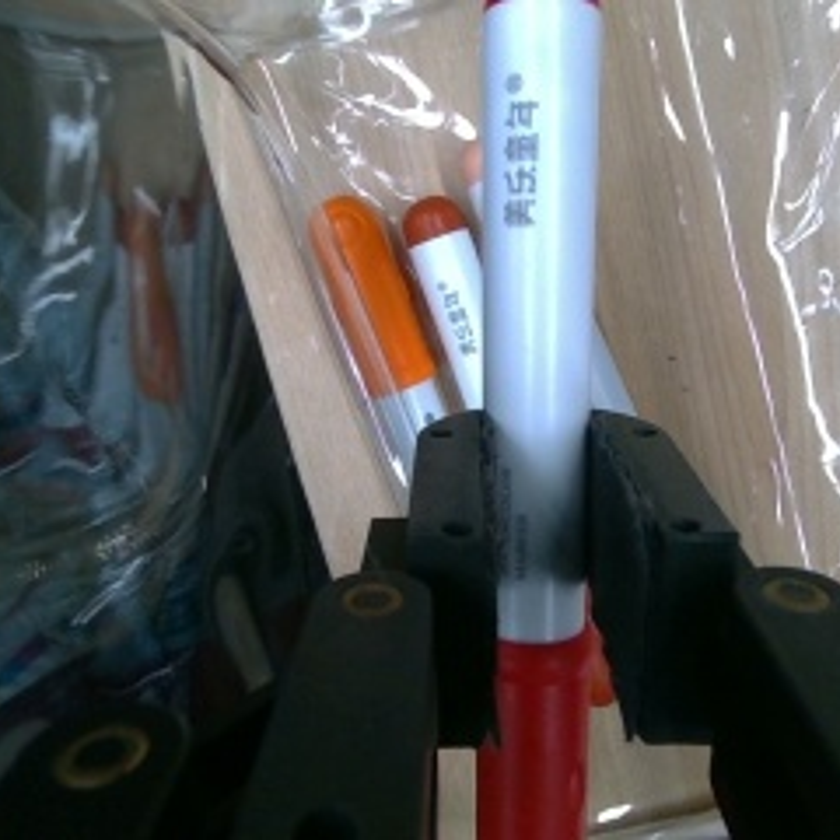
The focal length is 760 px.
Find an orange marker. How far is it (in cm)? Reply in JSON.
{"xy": [376, 323], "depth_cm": 18.0}
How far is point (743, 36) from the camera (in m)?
0.173
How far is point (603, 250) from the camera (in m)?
0.186
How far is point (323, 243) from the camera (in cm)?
18.2
